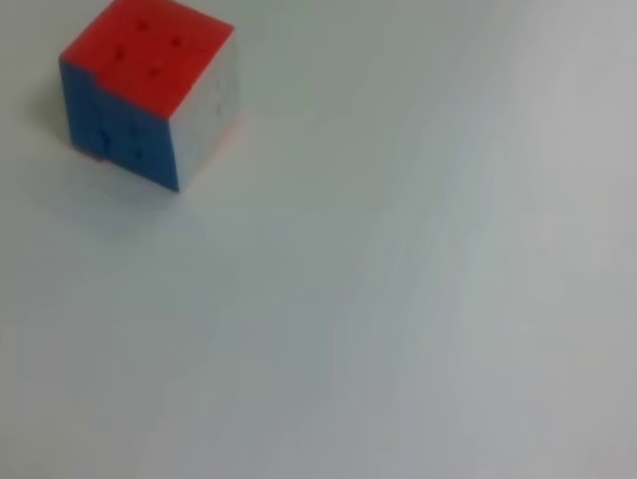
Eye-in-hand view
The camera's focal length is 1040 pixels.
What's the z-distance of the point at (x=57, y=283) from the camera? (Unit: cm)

It's about 42 cm away.

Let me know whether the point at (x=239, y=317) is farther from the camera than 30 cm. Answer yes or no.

Yes

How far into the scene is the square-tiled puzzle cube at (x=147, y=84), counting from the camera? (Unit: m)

That's 0.41 m.

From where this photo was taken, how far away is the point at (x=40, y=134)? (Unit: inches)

Roughly 18 in.

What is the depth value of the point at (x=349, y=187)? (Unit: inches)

About 18 in.

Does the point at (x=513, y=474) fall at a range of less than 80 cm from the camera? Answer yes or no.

Yes

